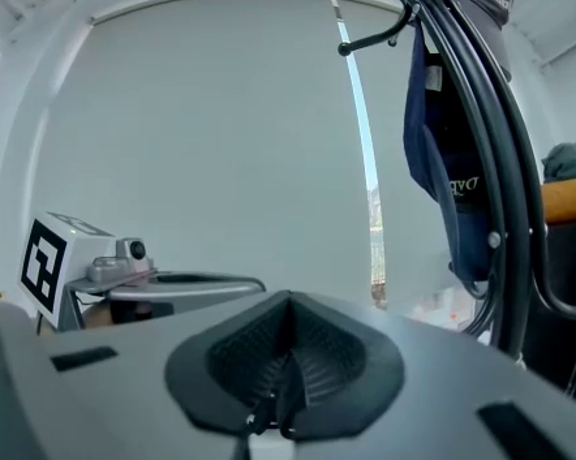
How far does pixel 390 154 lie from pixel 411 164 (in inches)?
25.87

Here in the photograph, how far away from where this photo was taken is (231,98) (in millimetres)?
678

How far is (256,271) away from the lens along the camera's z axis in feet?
2.311

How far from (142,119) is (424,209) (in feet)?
4.201

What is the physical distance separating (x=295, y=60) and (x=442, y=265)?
45.53 inches

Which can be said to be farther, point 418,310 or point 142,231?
point 418,310

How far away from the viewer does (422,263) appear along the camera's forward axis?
0.748 meters

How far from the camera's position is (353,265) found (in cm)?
72.8

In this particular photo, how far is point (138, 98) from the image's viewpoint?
0.648 meters

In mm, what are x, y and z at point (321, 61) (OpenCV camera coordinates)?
(147, -765, 695)

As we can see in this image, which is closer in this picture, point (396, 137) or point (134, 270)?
point (134, 270)

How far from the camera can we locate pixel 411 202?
0.734 metres

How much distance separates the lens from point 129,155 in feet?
2.153

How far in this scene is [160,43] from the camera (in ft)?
2.100

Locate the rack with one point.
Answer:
(499, 164)

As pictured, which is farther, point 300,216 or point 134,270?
point 300,216

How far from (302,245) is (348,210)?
0.217m

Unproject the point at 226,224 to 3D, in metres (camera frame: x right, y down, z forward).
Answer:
(-0.221, -0.016, 0.692)
